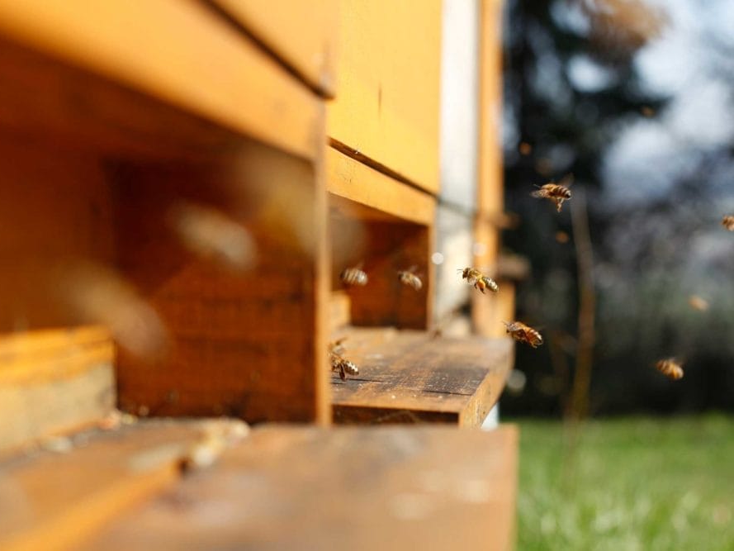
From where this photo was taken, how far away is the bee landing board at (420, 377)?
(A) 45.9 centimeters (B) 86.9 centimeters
(A) 45.9 centimeters
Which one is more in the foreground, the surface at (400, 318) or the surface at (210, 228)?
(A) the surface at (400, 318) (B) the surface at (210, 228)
(B) the surface at (210, 228)
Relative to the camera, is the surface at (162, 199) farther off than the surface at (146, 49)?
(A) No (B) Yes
(B) Yes
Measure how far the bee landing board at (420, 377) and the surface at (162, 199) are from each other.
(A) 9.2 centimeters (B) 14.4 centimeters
(B) 14.4 centimeters
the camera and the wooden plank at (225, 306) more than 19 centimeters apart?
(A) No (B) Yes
(B) Yes
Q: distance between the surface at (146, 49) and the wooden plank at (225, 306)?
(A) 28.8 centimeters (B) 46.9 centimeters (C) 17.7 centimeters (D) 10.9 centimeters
(D) 10.9 centimeters
